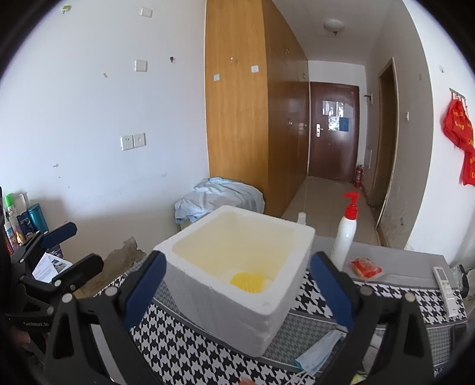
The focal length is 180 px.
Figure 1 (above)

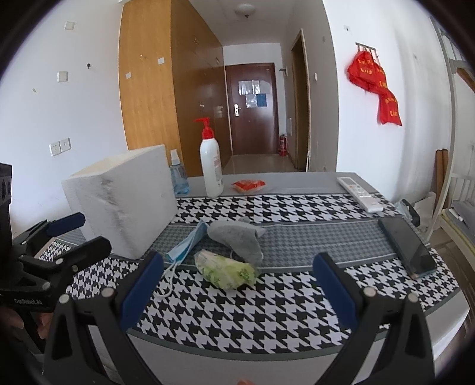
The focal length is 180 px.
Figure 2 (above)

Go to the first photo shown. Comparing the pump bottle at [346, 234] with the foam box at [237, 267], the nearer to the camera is the pump bottle.
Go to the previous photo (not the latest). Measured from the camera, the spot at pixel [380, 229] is 1.595 m away.
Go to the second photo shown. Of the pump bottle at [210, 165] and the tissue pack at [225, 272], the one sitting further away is the pump bottle.
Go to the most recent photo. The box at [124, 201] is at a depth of 0.244 m.
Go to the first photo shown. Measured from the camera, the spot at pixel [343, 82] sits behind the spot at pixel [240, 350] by 2.380 m.
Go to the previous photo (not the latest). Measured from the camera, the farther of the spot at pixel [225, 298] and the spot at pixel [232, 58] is the spot at pixel [232, 58].
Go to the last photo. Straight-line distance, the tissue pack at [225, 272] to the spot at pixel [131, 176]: 0.208 m.
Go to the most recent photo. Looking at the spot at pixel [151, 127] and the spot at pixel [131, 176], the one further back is the spot at pixel [151, 127].
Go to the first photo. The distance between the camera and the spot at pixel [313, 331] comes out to 0.243 m.
